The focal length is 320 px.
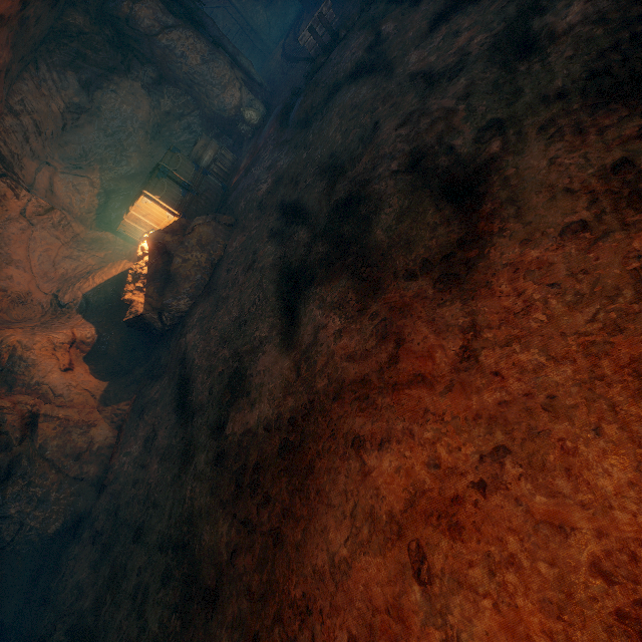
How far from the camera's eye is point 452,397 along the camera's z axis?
2203 millimetres

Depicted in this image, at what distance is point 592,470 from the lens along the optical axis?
5.13 ft

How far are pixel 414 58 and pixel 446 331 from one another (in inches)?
193

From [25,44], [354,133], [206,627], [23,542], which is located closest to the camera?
[206,627]

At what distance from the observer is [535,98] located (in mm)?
2916

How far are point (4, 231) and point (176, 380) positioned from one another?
6.59 metres

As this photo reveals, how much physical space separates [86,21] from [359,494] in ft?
40.4

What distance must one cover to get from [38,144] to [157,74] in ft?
13.6

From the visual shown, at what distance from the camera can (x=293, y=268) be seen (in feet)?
15.5

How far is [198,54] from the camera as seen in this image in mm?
9539

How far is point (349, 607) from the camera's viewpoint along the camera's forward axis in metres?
2.06

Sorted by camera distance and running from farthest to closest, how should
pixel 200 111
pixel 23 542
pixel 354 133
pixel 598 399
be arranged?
pixel 200 111, pixel 23 542, pixel 354 133, pixel 598 399

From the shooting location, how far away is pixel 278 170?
721cm

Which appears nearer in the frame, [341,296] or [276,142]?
[341,296]

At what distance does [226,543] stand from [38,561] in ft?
18.9

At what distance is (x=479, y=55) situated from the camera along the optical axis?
3818mm

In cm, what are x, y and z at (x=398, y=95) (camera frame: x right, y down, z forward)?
(116, -335, 477)

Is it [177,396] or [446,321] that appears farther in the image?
[177,396]

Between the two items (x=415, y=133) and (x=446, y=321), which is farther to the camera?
(x=415, y=133)

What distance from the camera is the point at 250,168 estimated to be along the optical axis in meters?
9.05

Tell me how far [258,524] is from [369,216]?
348cm

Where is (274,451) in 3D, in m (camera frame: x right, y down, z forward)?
(-0.47, 1.31, 3.22)

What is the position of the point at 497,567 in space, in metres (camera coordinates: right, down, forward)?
(0.89, 1.24, 1.62)
